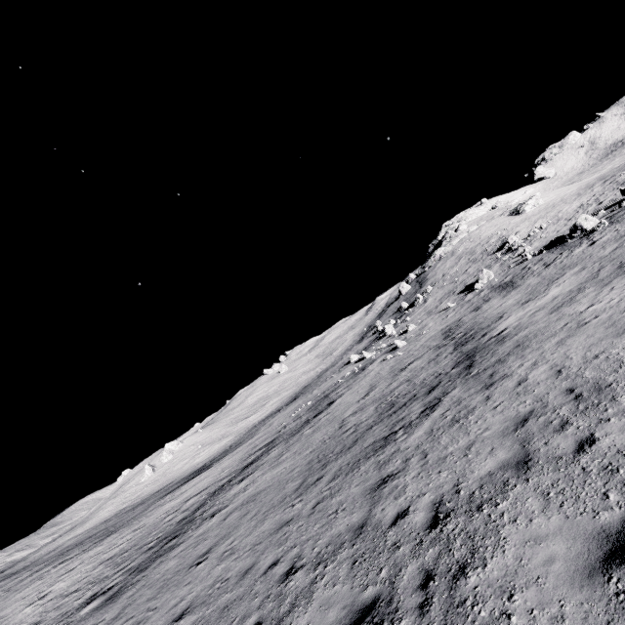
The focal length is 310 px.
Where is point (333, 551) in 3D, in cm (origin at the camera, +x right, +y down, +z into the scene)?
(51, 583, 763)

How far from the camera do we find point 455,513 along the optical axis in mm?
6383

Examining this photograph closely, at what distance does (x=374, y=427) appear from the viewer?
14352mm

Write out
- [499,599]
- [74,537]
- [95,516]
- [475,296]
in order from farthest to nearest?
[95,516] → [74,537] → [475,296] → [499,599]

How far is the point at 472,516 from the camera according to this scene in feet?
19.8

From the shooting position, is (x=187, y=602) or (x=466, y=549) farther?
(x=187, y=602)

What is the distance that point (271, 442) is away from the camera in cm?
2658

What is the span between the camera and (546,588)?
4.14 metres

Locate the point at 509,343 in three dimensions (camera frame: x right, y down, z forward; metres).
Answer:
(8.75, 1.37, 13.89)

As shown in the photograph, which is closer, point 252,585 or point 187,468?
point 252,585

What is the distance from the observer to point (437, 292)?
5412cm

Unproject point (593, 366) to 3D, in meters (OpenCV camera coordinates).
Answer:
(7.45, 1.44, 8.30)

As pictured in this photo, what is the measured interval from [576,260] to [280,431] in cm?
2676

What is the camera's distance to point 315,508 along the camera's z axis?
10.3 meters

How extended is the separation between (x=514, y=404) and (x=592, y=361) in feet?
7.64

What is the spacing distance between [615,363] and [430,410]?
5887 mm

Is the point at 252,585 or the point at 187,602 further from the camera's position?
the point at 187,602

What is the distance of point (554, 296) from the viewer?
16.3 metres

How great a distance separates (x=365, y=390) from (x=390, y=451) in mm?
12537

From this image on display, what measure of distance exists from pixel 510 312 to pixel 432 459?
45.2 feet

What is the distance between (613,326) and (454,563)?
906 cm

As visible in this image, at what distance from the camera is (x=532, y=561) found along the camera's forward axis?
4570 mm

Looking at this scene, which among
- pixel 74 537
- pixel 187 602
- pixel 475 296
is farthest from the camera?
pixel 74 537
